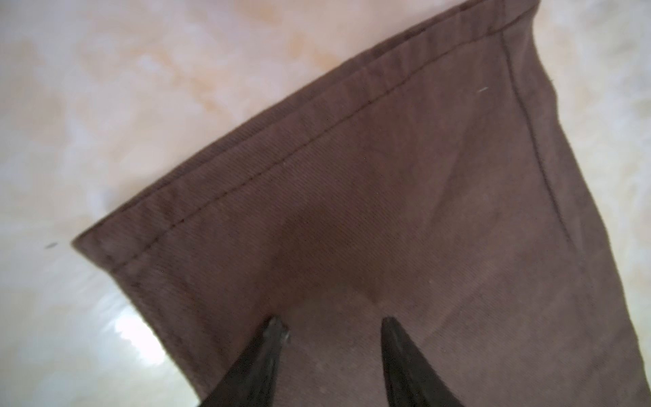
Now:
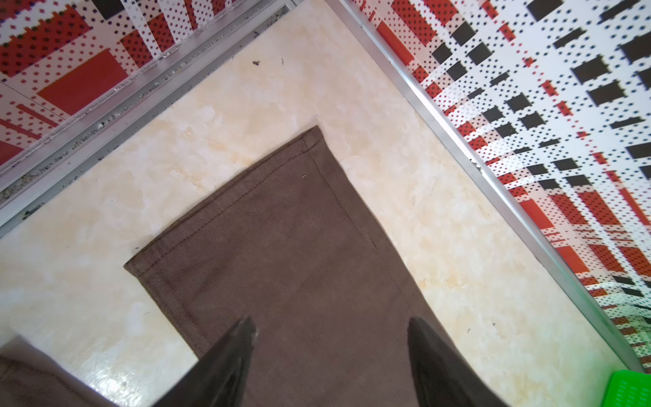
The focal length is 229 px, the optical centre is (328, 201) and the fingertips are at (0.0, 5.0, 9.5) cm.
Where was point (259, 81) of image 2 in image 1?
out of view
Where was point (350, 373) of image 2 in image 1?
out of view
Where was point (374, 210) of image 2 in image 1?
[593, 190]
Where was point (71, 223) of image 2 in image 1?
out of view
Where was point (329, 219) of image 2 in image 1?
[514, 194]
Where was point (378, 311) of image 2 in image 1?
[567, 384]
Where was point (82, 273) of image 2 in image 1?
out of view
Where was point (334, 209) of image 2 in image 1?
[527, 173]
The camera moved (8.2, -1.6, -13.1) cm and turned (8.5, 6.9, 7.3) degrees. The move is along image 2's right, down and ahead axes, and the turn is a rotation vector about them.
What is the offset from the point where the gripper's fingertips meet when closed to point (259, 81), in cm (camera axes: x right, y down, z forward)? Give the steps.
In image 1: out of view, so can't triangulate
Depth by eye ≈ 25.3 cm
Right of the camera ≈ -7.7 cm
Down from the camera ≈ -12.4 cm
Offset = (right, down, depth) - fingertips = (-7.7, -12.4, 25.3) - (0.0, 5.0, 9.5) = (-7.7, -17.4, 15.8) cm
Is that point where the fingertips would close? no
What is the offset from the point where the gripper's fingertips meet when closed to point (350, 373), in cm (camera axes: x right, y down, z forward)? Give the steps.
In image 1: out of view, so can't triangulate
Depth by eye ≈ 25.0 cm
Right of the camera ≈ 2.4 cm
Down from the camera ≈ 17.7 cm
Offset = (right, down, depth) - fingertips = (2.4, 17.7, 25.0) - (0.0, 5.0, 9.5) = (2.4, 12.7, 15.5) cm
Is that point where the fingertips would close? no
